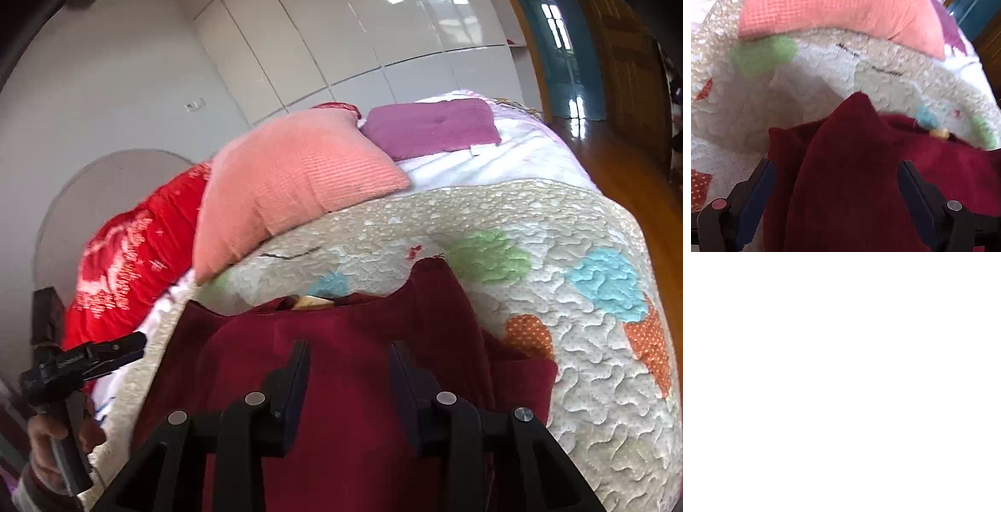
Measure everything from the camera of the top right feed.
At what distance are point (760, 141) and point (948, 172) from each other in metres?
0.205

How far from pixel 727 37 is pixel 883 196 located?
0.269 m

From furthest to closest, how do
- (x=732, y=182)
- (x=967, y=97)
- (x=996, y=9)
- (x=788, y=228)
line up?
(x=996, y=9) > (x=967, y=97) > (x=732, y=182) > (x=788, y=228)

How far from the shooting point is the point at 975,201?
0.706 ft

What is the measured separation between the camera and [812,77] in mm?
255

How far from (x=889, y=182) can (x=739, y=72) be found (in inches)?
7.95

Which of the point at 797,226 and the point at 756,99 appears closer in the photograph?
the point at 797,226

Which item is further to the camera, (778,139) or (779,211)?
(778,139)

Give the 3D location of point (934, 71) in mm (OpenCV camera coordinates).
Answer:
(185, -109, 398)

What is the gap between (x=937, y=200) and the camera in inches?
3.18

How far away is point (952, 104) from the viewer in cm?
37.1

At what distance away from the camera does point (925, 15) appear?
1.079ft

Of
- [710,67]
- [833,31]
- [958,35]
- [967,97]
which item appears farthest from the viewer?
[958,35]

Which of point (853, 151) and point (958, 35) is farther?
point (958, 35)

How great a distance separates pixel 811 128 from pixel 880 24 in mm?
219

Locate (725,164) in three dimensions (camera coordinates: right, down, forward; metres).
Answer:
(-0.108, 0.036, 0.167)

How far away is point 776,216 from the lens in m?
0.147

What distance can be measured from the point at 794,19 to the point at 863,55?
0.401 ft

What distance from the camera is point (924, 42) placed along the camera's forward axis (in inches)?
14.69

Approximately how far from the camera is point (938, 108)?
340mm

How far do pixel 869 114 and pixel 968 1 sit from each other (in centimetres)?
310.6

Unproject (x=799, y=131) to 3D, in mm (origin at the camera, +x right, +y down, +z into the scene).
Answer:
(-45, 5, 204)

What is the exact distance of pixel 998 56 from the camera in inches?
81.01
